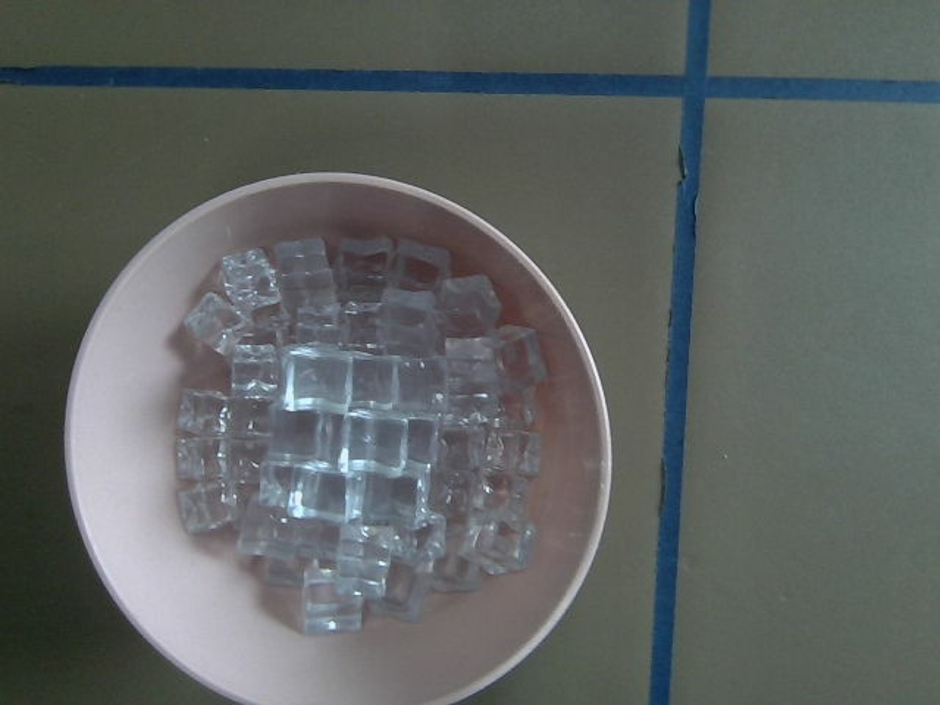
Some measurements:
**Question:** Measure the width of the ice at [250, 282] from the image.
**Answer:** about 2.2 centimeters

